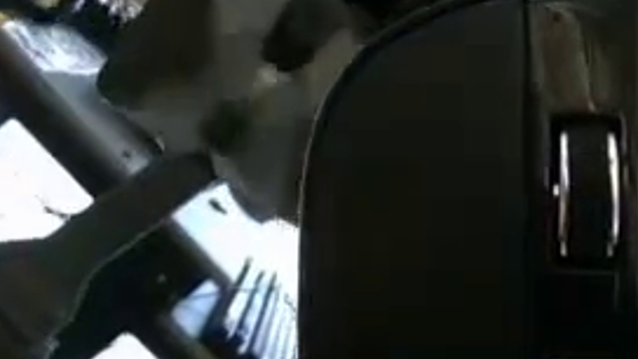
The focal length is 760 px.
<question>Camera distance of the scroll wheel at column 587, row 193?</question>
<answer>It's about 78 millimetres away.</answer>
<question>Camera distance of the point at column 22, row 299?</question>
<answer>It's about 518 millimetres away.</answer>
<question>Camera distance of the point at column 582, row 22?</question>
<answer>It's about 79 millimetres away.</answer>
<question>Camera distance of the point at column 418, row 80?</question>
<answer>It's about 84 millimetres away.</answer>
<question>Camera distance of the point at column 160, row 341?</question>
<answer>It's about 912 millimetres away.</answer>
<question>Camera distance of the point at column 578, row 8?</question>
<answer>It's about 80 millimetres away.</answer>
